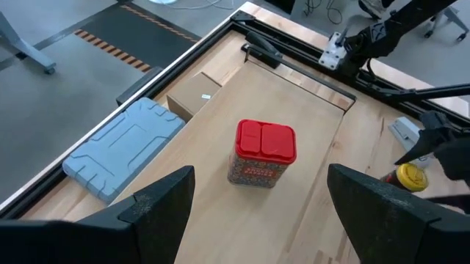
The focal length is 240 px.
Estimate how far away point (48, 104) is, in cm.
140.1
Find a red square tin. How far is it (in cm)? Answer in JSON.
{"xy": [263, 155], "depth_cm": 24.7}
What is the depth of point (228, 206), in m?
0.293
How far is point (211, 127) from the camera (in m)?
0.353
